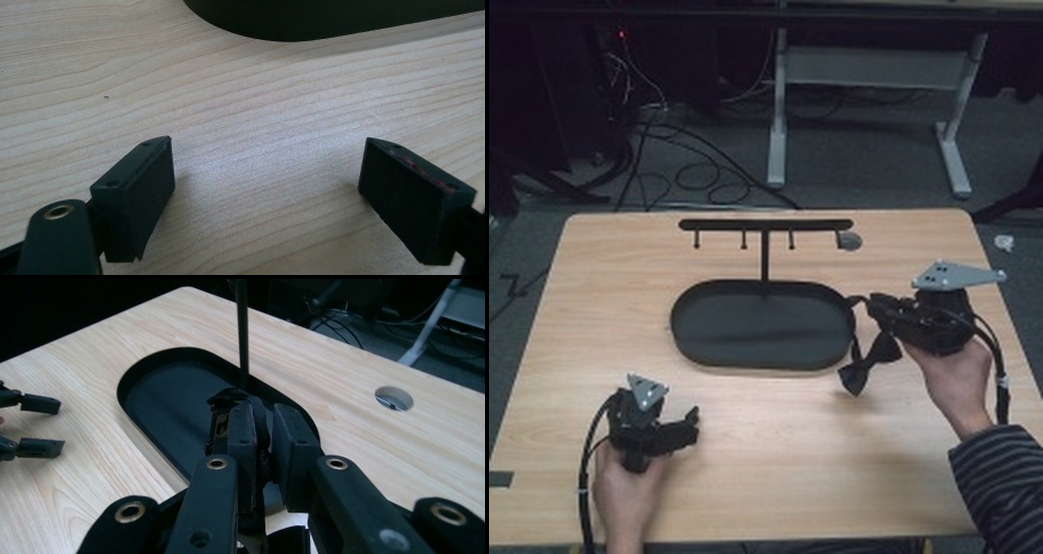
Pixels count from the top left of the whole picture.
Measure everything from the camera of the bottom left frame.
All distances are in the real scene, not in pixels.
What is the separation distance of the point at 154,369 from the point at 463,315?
1564mm

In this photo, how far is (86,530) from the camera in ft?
0.785

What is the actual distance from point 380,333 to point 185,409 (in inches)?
67.84

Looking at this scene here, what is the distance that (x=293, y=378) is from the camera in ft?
1.243

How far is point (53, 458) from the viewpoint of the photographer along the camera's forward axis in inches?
11.55

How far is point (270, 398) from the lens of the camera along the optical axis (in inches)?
12.92

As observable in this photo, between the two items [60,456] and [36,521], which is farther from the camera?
[60,456]

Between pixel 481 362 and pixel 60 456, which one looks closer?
pixel 60 456

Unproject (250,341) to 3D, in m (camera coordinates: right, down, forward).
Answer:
(0.016, -0.135, 0.449)

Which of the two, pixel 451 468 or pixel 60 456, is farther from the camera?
pixel 60 456

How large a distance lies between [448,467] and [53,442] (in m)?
0.444

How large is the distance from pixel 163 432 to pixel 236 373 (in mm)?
129

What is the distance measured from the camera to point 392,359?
1456 millimetres

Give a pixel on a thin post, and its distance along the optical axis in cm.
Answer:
(243, 331), 27.0 cm

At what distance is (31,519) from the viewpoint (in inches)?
9.83

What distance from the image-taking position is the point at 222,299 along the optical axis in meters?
0.572

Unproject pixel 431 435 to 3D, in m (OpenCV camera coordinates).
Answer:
(0.231, 0.023, 0.300)

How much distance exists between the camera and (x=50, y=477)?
11.01 inches
